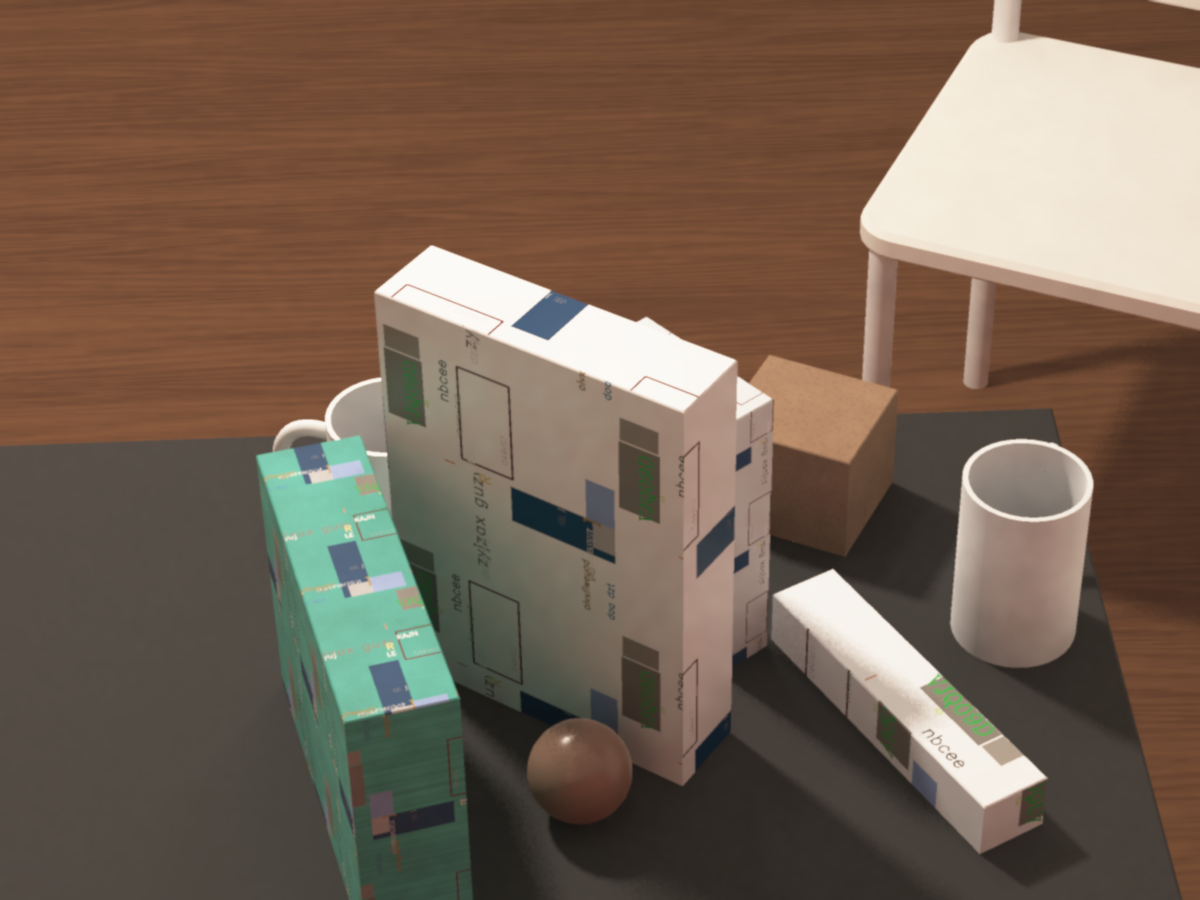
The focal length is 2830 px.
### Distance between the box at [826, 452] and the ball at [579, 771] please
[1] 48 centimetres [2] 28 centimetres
2

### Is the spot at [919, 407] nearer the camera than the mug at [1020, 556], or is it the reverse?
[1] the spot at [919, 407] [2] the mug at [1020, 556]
2

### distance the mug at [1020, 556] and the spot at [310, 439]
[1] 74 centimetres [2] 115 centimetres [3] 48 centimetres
3

